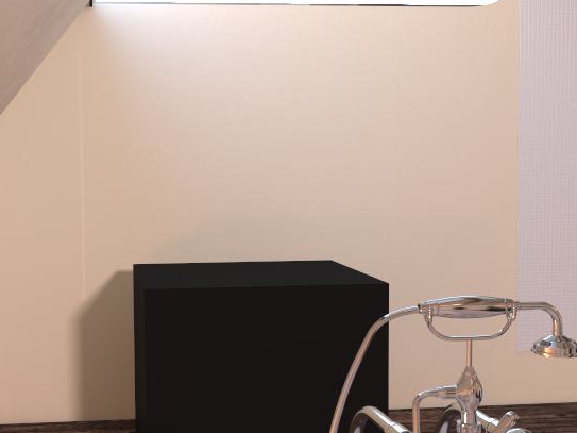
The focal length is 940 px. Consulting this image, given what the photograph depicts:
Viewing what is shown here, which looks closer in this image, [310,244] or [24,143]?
[24,143]

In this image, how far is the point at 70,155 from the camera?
13.8 ft

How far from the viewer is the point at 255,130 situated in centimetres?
439

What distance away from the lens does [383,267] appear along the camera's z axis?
4.56 m

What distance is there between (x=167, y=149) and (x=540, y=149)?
1.80 m

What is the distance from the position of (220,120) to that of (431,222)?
1.13 metres

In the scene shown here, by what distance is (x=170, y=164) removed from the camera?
4311 mm

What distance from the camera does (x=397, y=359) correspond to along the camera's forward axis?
462 centimetres

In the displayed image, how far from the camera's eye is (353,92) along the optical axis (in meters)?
4.48

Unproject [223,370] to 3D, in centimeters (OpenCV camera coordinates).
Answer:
(-23, 54, 330)

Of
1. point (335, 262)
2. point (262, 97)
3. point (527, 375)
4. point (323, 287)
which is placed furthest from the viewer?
point (527, 375)

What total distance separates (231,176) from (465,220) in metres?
1.16

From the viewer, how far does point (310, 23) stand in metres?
4.42

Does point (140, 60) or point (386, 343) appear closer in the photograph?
point (386, 343)

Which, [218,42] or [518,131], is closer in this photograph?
[218,42]

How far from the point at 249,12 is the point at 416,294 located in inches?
61.2

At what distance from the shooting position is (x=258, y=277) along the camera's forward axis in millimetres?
3559

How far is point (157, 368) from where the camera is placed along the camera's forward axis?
325 centimetres

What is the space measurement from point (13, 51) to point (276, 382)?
2147 millimetres

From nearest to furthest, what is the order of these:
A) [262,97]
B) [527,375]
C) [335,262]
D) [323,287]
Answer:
1. [323,287]
2. [335,262]
3. [262,97]
4. [527,375]

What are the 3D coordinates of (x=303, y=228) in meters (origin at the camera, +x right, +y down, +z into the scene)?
(0.07, 0.05, 4.46)

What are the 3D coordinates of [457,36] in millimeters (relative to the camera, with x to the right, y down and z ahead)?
(795, -852, 4573)

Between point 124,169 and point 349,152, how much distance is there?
1058 millimetres
